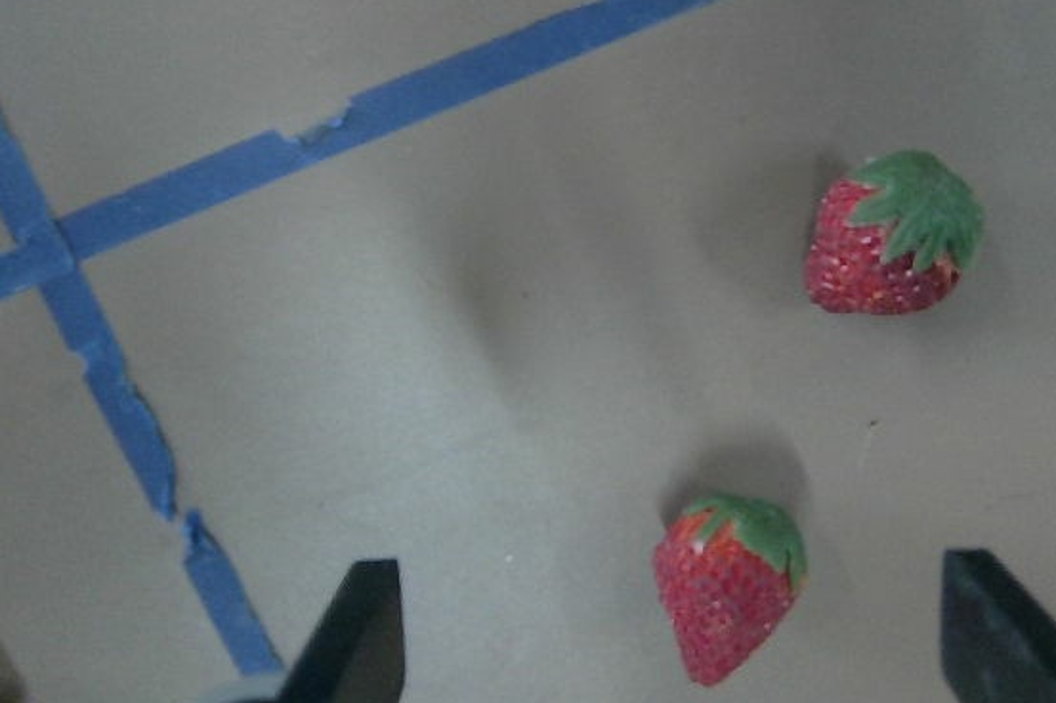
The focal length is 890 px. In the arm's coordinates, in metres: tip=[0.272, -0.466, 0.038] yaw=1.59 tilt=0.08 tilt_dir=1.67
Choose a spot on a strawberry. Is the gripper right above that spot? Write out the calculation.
Strawberry: at (730, 562)
Where the gripper would land: (636, 486)
Gap right in the picture ~ 0.017 m
Gap up in the picture ~ -0.008 m
Picture right, in the arm's axes = (cos(yaw), sin(yaw)) = (cos(1.59), sin(1.59)) = (-0.019, 1.000)
Picture up, in the arm's axes = (-sin(yaw), cos(yaw)) = (-1.000, -0.019)
Move = gap right * picture right + gap up * picture up = 0.017 * (-0.019, 1.000) + (-0.008) * (-1.000, -0.019) = (0.008, 0.017) m
New position = tip + move = (0.272, -0.466) + (0.008, 0.017) = (0.280, -0.449) m
Distance to move = sqrt(0.008**2 + 0.017**2) = 0.019 m
Lined up (within 0.02 m)? 0.019 < 0.02, so yes
